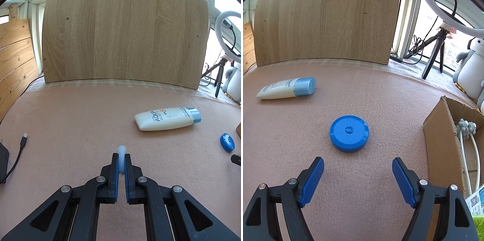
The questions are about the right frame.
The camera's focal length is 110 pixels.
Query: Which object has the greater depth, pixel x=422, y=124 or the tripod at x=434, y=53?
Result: the tripod at x=434, y=53
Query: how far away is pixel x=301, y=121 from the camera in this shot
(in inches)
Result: approx. 6 inches
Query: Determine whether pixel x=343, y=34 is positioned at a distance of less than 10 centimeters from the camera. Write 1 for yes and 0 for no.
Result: 0
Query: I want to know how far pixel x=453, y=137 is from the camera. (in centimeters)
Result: approx. 9 centimeters
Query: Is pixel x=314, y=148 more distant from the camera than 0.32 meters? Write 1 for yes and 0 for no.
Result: 0
